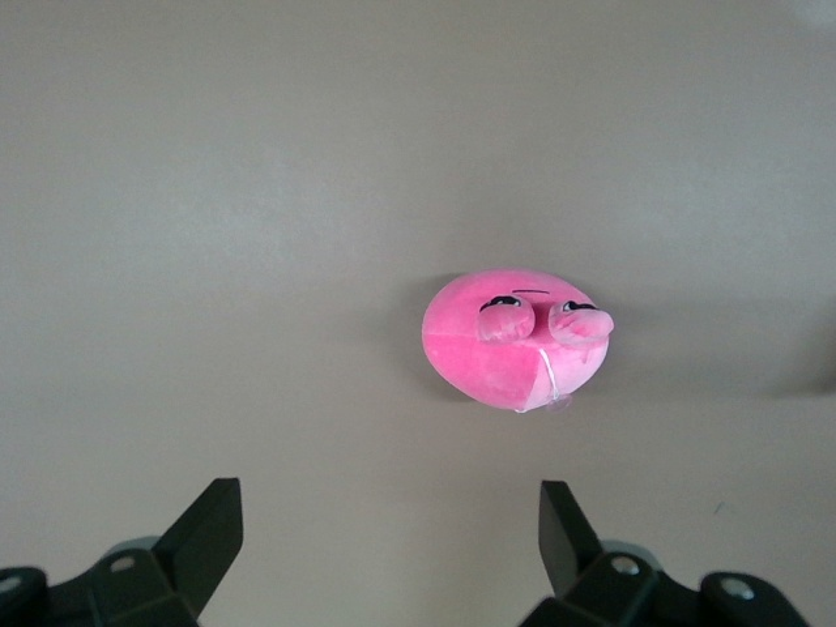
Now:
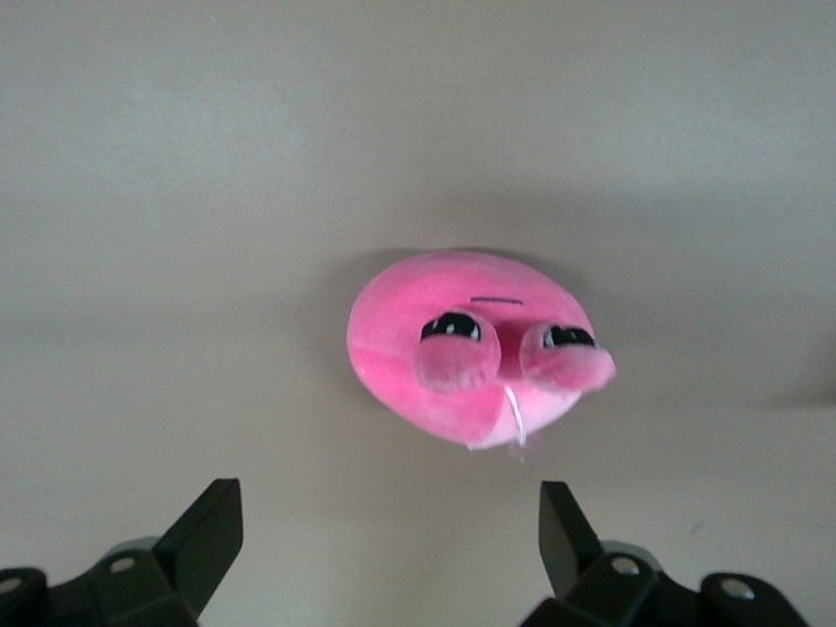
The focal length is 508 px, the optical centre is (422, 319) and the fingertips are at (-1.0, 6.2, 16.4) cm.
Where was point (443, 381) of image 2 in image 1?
[497, 331]
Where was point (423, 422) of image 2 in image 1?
[482, 389]
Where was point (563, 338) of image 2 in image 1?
[577, 307]
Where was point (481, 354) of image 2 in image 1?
[521, 313]
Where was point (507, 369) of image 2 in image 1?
[540, 334]
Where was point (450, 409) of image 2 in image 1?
[501, 372]
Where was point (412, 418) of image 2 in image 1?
[472, 388]
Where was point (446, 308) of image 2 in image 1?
[496, 295]
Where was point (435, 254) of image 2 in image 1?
[486, 270]
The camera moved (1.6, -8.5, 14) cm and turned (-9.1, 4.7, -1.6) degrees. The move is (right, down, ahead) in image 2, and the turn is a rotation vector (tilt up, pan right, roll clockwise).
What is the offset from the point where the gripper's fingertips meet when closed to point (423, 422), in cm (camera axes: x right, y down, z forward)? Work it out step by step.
Match in image 1: (482, 389)
Lens distortion: small
Without the rotation = (482, 389) rotated by (9.1, -4.7, 1.6) degrees = (439, 309)
Disparity in y = 309 − 422 = -113 px
Pixels from centre = 309 − 319 = -10 px
Depth = (focal length × move down − pixels from centre × move ahead) ÷ disparity = (508 × (-8.5) − (-10) × 14) ÷ (-113) = (-4318 − (-140)) ÷ (-113) = -4178 ÷ (-113) = 37.0 cm
Right of the camera = (x − centre x) × depth ÷ focal length = (423 − 422) × 37.0 ÷ 508 = 0.1 cm
Down from the camera = (y − centre y) × depth ÷ focal length = (422 − 319) × 37.0 ÷ 508 = 7.5 cm
From the fingertips = (right, down, depth) − fingertips = (0.1, 7.5, 37.0) − (-1.0, 6.2, 16.4) = (1.1, 1.3, 20.6) cm
Between the fingers? no
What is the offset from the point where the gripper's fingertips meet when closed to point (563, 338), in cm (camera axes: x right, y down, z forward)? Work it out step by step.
Match in image 1: (577, 307)
Lens distortion: small
Without the rotation = (577, 307) rotated by (9.1, -4.7, 1.6) degrees = (536, 230)
Disparity in y = 230 − 338 = -108 px
Pixels from centre = 230 − 319 = -89 px
Depth = (focal length × move down − pixels from centre × move ahead) ÷ disparity = (508 × (-8.5) − (-89) × 14) ÷ (-108) = (-4318 − (-1246)) ÷ (-108) = -3072 ÷ (-108) = 28.4 cm
Right of the camera = (x − centre x) × depth ÷ focal length = (563 − 422) × 28.4 ÷ 508 = 7.9 cm
Down from the camera = (y − centre y) × depth ÷ focal length = (338 − 319) × 28.4 ÷ 508 = 1.1 cm
From the fingertips = (right, down, depth) − fingertips = (7.9, 1.1, 28.4) − (-1.0, 6.2, 16.4) = (8.9, -5.1, 12.0) cm
Between the fingers? no
